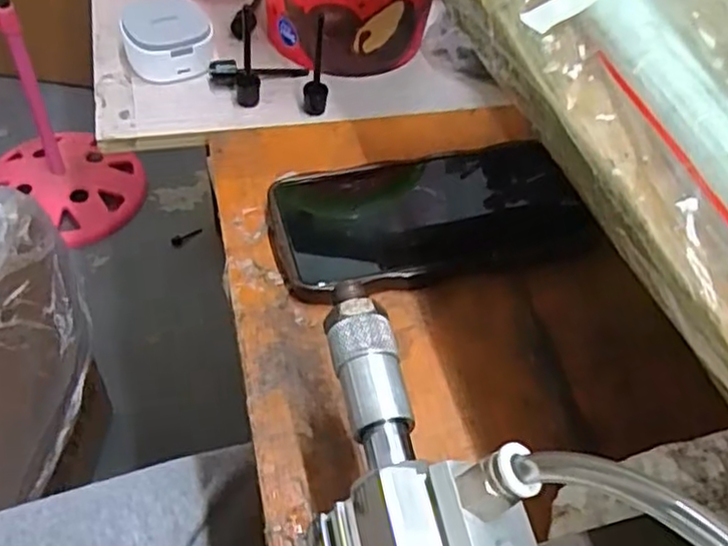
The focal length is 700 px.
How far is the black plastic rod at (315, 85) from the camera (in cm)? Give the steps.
Edge pixels: (319, 15), (319, 116)
Actual size ≈ 6.0 cm
Size in the image = 116 - 15 = 101 px
Depth = focal length * actual size / size in the image = 700 * 6.0 / 101 = 41.6 cm
